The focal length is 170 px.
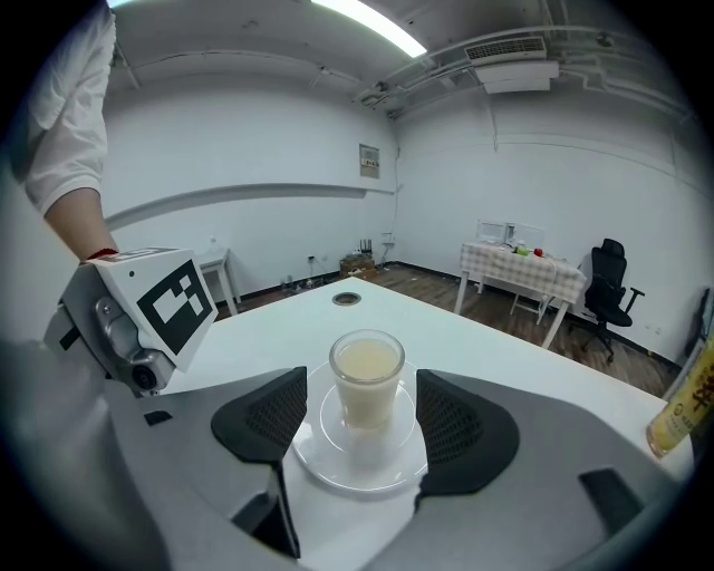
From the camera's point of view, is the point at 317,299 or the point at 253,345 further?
the point at 317,299

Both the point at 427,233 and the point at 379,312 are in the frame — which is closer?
the point at 379,312

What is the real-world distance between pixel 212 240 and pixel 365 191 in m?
2.187

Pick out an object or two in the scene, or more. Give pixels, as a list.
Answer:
- small white dish (363, 474)

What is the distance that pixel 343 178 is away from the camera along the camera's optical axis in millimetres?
2131

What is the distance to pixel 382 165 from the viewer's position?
7.962ft

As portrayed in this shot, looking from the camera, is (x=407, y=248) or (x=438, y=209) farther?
(x=407, y=248)

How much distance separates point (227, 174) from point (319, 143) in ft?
3.930

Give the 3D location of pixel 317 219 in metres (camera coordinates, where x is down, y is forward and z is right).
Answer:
(-0.889, 2.163, -0.559)

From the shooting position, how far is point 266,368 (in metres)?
0.192

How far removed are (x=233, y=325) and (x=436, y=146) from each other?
3104 millimetres

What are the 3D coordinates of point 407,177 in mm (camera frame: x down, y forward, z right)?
(-1824, 2537, 836)

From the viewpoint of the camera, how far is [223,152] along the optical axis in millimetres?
1215

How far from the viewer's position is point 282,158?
1610 millimetres

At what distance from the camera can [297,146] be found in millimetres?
1644

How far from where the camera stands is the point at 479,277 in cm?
214.2

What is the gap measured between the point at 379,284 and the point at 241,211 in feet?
6.442

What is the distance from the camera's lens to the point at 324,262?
2.430 metres
